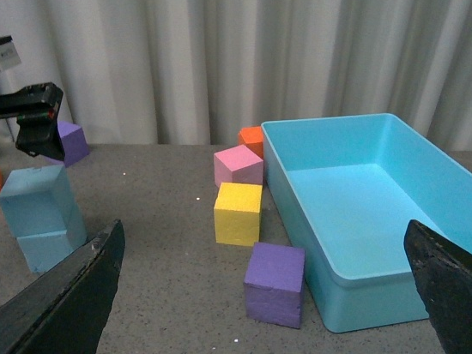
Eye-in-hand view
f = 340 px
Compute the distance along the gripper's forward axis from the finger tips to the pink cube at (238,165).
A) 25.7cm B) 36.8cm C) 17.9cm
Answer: B)
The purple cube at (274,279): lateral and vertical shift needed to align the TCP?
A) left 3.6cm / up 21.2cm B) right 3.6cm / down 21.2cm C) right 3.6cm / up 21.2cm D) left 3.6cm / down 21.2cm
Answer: B)
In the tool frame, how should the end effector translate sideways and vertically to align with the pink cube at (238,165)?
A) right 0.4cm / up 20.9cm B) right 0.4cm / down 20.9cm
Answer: B)
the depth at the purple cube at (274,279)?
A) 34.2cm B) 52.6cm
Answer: A)
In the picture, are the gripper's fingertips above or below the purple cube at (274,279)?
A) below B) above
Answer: B)
